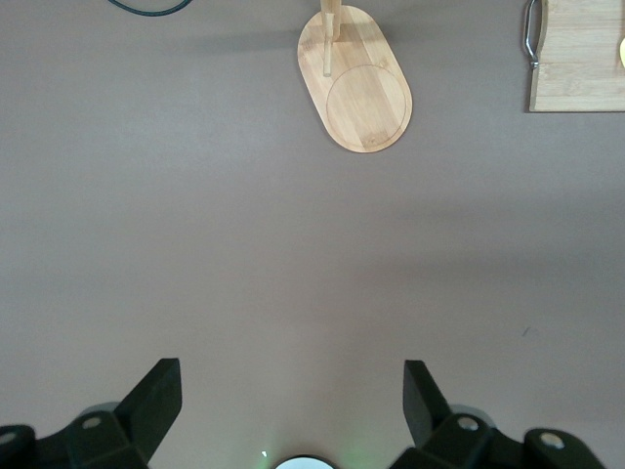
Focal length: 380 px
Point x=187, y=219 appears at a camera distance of 0.626 metres.
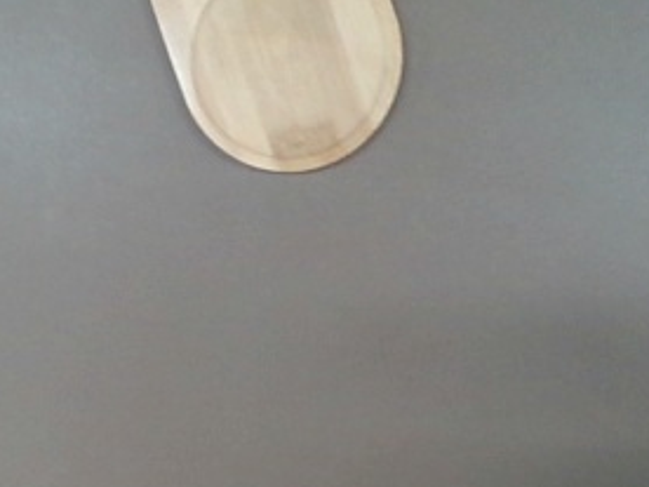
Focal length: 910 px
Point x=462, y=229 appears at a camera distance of 0.608 metres.
